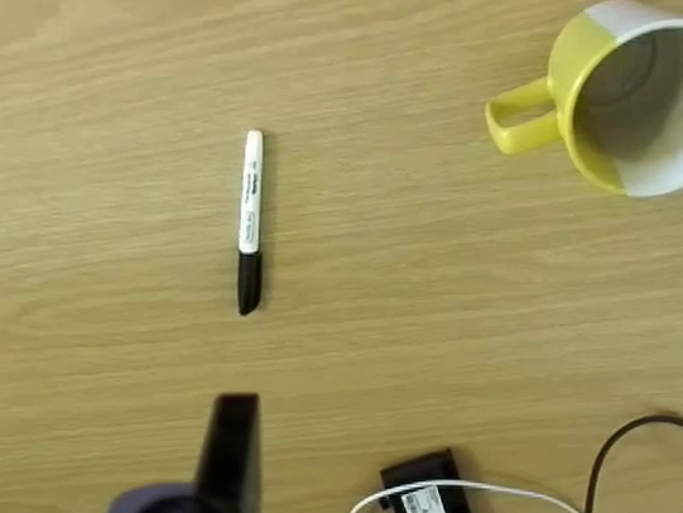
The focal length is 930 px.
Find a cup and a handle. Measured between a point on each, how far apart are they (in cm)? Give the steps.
Cup: at (639, 97), depth ≈ 58.3 cm
Handle: at (527, 135), depth ≈ 52.1 cm
Offset in the image plane ≈ 9.0 cm
Depth offset = 58.3 - 52.1 = 6.2 cm
Distance = √(offset in the image plane² + depth offset²) = √(9.0² + 6.2²) = 10.9 cm
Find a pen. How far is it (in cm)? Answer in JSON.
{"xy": [251, 142], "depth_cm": 60.2}
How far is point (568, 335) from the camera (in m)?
0.702
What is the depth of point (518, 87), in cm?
58.8
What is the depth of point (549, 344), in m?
0.706
